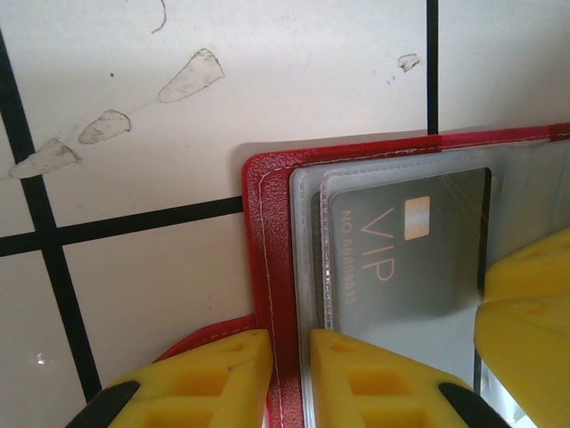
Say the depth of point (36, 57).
6.6 cm.

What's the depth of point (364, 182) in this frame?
8.7 cm.

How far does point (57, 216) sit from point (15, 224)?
0.8 cm.

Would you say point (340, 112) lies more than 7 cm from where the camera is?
Yes.

